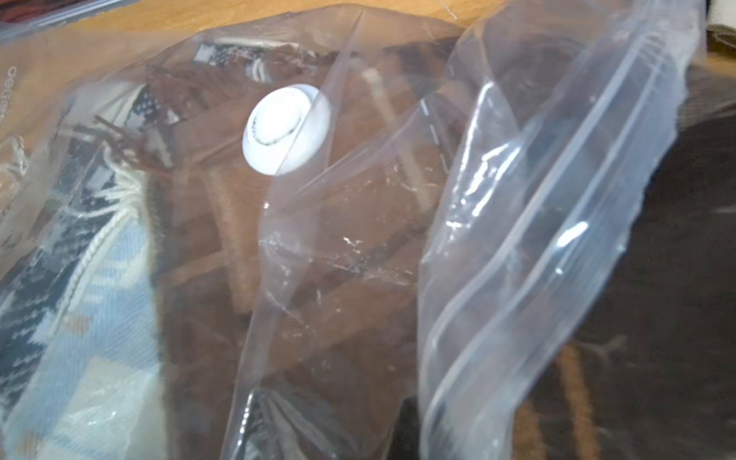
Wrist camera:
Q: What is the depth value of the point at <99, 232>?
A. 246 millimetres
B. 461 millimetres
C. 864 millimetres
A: A
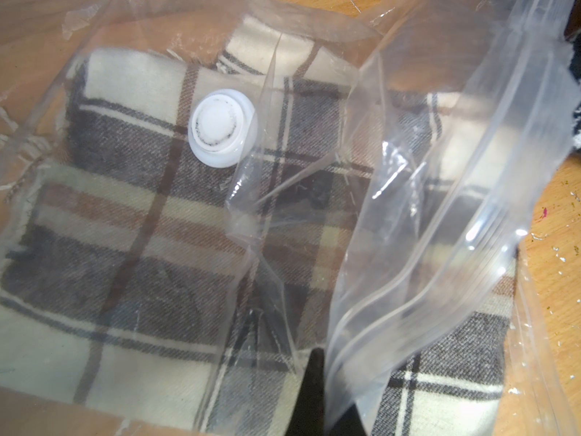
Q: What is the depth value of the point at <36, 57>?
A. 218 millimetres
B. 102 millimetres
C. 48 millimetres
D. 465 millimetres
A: A
